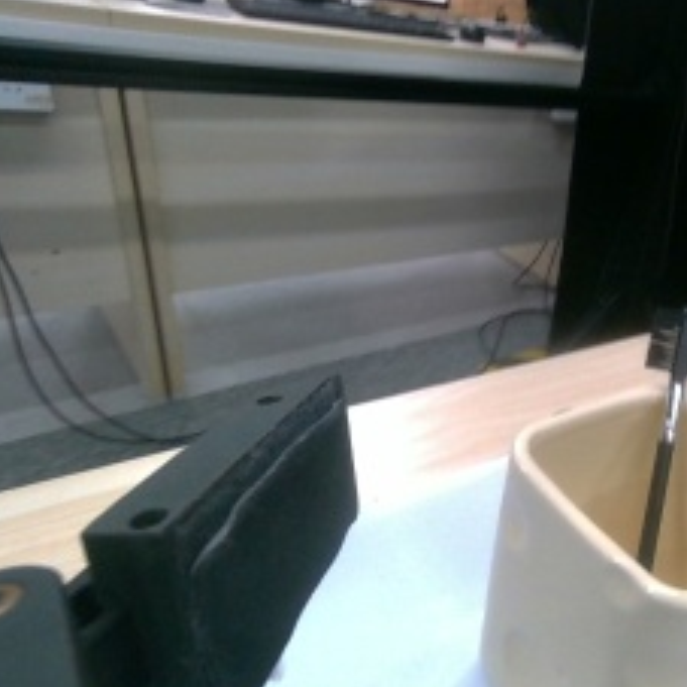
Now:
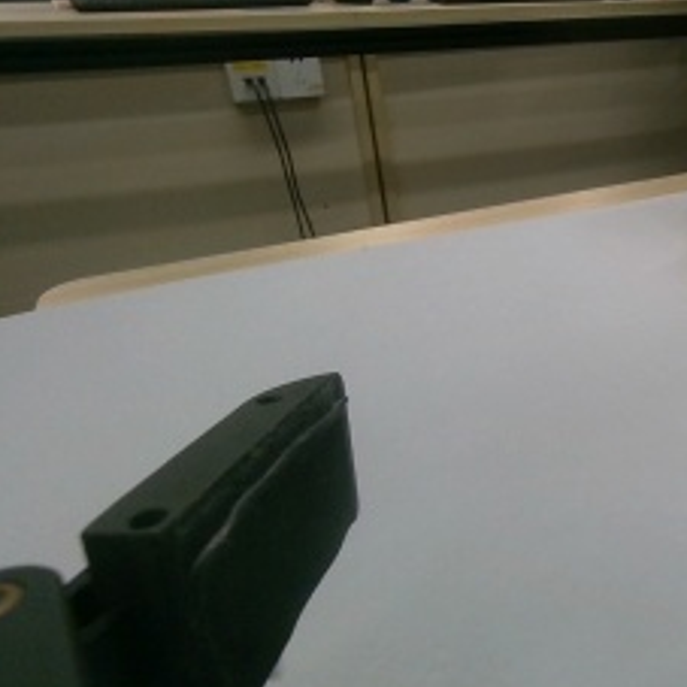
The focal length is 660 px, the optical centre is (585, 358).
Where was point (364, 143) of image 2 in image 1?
[118, 178]
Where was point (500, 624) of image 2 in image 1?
out of view
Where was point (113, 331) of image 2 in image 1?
out of view
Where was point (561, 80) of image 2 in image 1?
[394, 126]
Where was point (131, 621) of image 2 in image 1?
on the gripper
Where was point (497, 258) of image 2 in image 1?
out of view
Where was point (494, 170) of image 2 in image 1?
[303, 222]
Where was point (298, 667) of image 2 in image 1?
out of view
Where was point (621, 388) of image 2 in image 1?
out of view
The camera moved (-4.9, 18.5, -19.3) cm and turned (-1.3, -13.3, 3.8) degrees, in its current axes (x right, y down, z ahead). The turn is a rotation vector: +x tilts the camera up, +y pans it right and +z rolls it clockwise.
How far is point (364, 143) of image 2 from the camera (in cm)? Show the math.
In image 1: (118, 178)
Lens distortion: small
With the camera's turn undone = (118, 178) rotated by (1.3, 13.3, -3.8) degrees = (307, 208)
Disparity in y = 208 - 143 = 65 px
Pixels from centre = 208 - 358 = -150 px
Depth = (focal length * move down - pixels from centre * move ahead) / disparity = (660 * 18.5 - (-150) * (-19.3)) / 65 = (12210 - 2895) / 65 = 9315 / 65 = 143.3 cm
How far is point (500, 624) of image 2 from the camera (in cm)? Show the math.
In image 1: out of view, so can't triangulate
Estimated depth ≈ 19.6 cm
